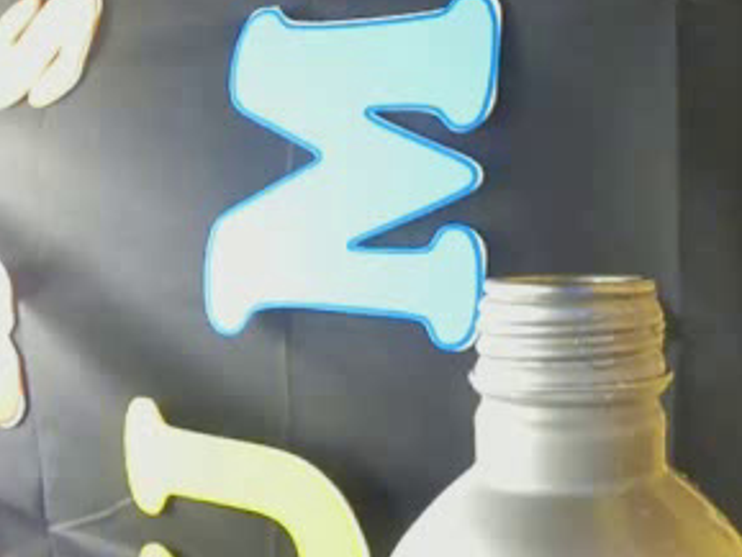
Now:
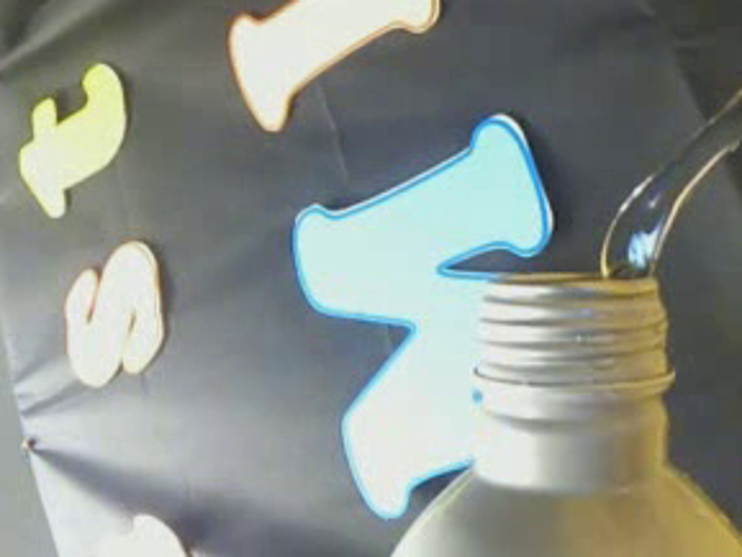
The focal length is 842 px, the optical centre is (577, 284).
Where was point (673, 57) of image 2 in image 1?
[674, 4]
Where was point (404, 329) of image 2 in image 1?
[311, 155]
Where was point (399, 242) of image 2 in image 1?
[339, 72]
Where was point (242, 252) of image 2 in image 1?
[187, 27]
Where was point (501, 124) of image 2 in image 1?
out of view
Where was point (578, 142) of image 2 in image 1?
[548, 44]
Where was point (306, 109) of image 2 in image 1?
out of view
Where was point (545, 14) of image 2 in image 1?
out of view
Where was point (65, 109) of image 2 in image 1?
out of view
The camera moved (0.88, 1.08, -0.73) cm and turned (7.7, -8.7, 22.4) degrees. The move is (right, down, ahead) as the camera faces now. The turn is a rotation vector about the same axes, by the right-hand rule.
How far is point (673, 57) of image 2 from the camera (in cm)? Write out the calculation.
In image 1: (674, 4)
Lens distortion: too large to triangulate
Depth by eye ≈ 68.7 cm
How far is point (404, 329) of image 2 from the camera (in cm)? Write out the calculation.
In image 1: (311, 155)
Lens distortion: too large to triangulate
Depth by eye ≈ 79.0 cm
